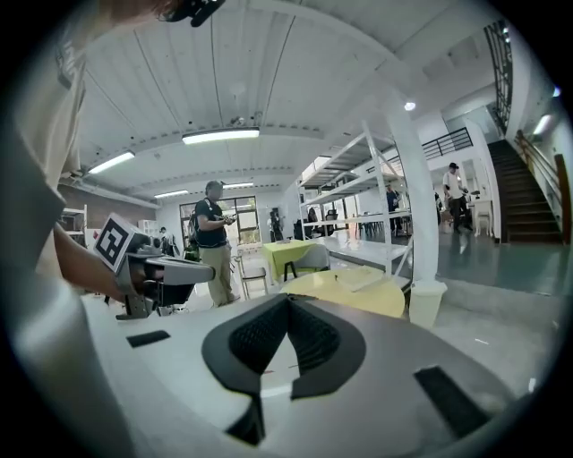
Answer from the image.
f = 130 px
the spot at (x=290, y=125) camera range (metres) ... 2.26
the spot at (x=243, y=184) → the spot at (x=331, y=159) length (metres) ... 3.36
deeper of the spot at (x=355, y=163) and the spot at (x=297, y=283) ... spot at (x=355, y=163)
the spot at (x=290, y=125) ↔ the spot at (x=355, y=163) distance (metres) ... 1.44
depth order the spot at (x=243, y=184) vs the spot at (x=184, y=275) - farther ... spot at (x=243, y=184)
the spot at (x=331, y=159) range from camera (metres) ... 1.72
